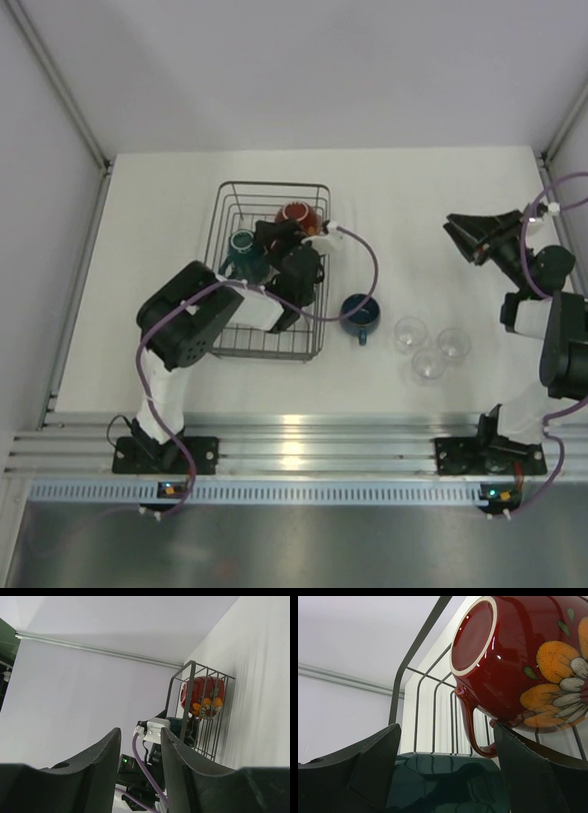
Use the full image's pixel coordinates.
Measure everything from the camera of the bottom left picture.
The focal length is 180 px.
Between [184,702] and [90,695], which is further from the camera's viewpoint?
[90,695]

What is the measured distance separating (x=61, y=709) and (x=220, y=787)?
1.034 m

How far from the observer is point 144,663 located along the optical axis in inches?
39.83

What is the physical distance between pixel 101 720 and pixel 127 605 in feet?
1.937

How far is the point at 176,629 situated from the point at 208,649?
14.7 centimetres

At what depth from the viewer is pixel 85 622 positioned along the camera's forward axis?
745mm

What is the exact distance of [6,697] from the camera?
37.49 inches

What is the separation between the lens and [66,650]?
99.3 cm

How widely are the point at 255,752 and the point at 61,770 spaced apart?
1.087 ft

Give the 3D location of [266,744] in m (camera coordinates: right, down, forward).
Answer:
(0.195, 0.062, 0.282)

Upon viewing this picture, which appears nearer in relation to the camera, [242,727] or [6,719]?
[242,727]

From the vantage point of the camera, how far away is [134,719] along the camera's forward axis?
3.211 ft

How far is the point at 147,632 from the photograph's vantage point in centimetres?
74.3

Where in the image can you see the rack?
(182, 680)

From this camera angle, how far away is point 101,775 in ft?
0.251

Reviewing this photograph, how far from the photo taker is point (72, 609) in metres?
0.668

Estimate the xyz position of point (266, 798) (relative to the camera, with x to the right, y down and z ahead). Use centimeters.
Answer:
(2.1, 1.6, 3.1)

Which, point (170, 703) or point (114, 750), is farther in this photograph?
point (170, 703)

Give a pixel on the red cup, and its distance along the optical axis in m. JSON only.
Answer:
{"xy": [199, 688], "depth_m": 0.411}
